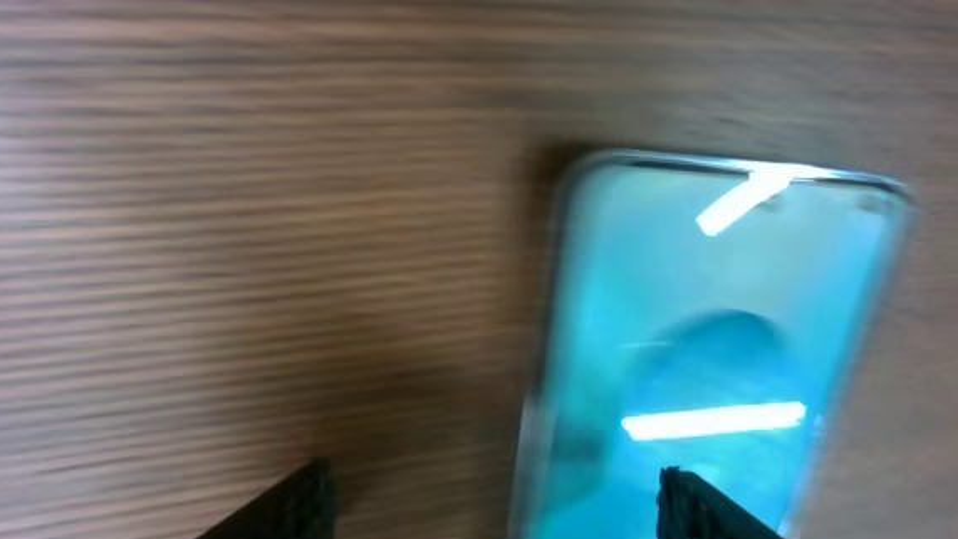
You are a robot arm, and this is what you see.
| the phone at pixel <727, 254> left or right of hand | Right. |
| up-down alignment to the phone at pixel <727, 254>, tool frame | Up 4 centimetres. |
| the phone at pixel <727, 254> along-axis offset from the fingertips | 2 centimetres. |
